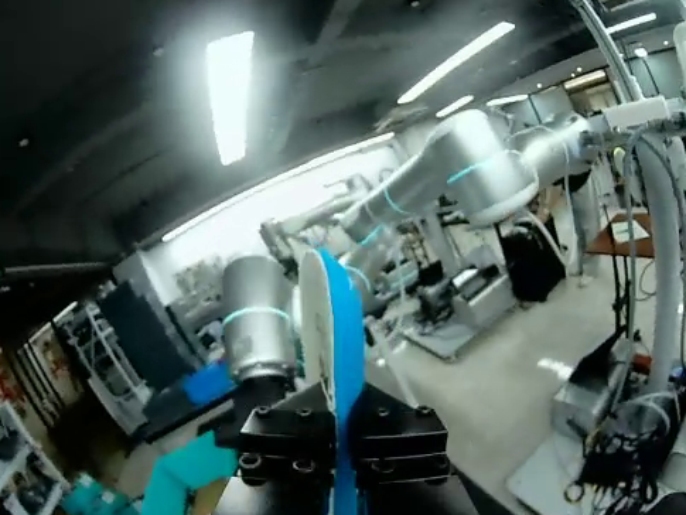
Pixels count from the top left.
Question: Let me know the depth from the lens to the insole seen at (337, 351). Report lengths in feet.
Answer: The insole seen at (337, 351) lies at roughly 0.3 feet from the camera.

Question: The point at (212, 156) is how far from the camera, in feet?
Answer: The distance between the lens and the point at (212, 156) is 13.2 feet.

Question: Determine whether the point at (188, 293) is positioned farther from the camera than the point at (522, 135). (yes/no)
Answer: Yes

